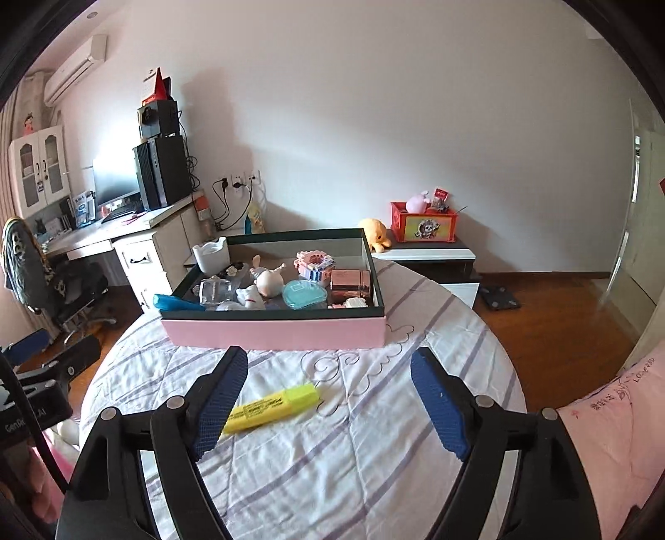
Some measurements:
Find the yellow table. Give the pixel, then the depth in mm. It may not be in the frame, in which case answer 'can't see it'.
can't see it
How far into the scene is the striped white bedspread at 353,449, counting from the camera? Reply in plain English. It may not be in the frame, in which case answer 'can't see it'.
187 mm, roughly.
